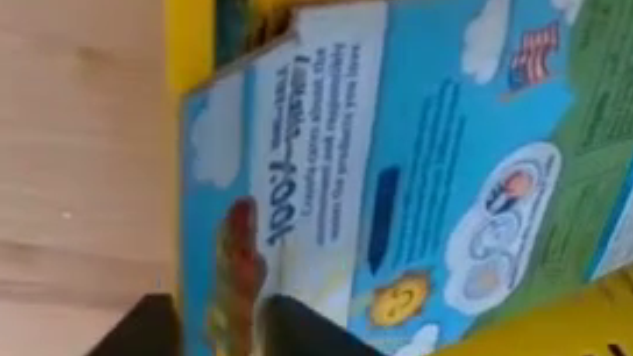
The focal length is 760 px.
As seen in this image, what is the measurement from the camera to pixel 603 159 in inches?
5.32

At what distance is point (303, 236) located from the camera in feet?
0.345

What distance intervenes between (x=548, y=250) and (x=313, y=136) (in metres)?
0.062

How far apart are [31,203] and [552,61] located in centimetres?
9.5

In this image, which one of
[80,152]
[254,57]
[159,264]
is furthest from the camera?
[159,264]

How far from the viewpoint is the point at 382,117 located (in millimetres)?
103

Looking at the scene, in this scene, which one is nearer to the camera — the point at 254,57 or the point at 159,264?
the point at 254,57

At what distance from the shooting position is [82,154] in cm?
14.1

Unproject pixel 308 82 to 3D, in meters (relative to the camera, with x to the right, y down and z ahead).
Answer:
(-0.001, -0.011, 0.092)

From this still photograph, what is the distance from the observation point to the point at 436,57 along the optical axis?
103 millimetres

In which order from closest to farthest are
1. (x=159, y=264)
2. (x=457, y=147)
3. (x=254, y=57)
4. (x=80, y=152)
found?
1. (x=254, y=57)
2. (x=457, y=147)
3. (x=80, y=152)
4. (x=159, y=264)

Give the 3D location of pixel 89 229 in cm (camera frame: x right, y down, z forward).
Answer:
(-4.7, 1.1, 15.1)

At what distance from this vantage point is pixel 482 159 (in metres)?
0.119

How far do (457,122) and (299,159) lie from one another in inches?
1.01

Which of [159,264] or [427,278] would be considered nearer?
[427,278]

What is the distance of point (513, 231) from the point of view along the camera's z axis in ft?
0.436

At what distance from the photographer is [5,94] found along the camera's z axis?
0.129 meters

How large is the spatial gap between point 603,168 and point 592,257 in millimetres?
22

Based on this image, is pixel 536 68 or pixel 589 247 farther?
pixel 589 247

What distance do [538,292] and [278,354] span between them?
0.069 m

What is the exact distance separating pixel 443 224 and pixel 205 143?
4.9 cm

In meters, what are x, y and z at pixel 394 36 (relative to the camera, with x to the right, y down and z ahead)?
(0.009, -0.017, 0.097)

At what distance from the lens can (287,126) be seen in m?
0.094
